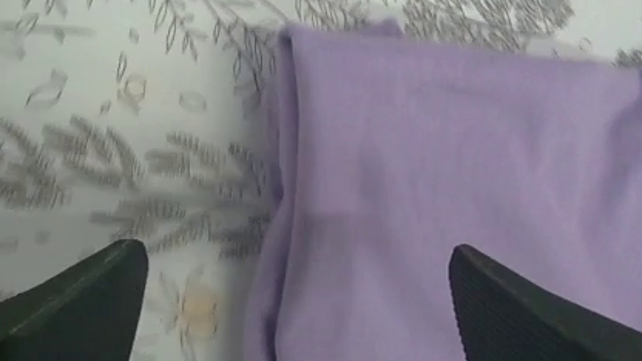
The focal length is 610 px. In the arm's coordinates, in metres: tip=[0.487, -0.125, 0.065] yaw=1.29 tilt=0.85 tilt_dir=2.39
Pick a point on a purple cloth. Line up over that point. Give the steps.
Purple cloth: at (641, 193)
Where the gripper would land: (233, 227)
Gap right in the image: about 0.158 m
Gap up in the image: about 0.003 m
Image right, in the arm's axes = (cos(yaw), sin(yaw)) = (cos(1.29), sin(1.29)) = (0.277, 0.961)
Image up, in the arm's axes = (-sin(yaw), cos(yaw)) = (-0.961, 0.277)
Move = gap right * image right + gap up * image up = 0.158 * (0.277, 0.961) + 0.003 * (-0.961, 0.277) = (0.041, 0.153) m
Target = tip + move = (0.487, -0.125) + (0.041, 0.153) = (0.528, 0.028) m
Length of the move = sqrt(0.041^2 + 0.153^2) = 0.158 m
Lined up to begin with (within 0.02 m)? 0.158 >= 0.02, so no
